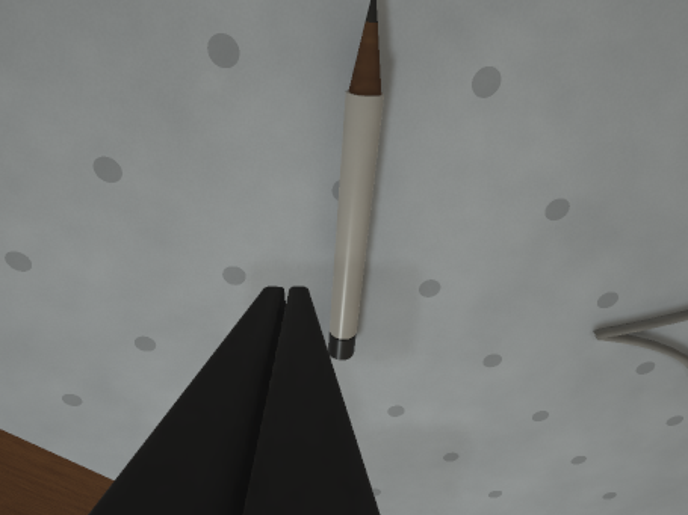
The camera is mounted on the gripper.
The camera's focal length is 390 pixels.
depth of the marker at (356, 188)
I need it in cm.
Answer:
12.8 cm.
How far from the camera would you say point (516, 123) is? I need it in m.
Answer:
Approximately 0.130 m.
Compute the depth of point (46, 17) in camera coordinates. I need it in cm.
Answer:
About 11.1 cm from the camera.
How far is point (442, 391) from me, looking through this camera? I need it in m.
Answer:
It's 0.201 m away.
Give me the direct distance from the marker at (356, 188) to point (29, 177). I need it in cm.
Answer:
~11.1 cm
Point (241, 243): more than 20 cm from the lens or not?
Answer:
no
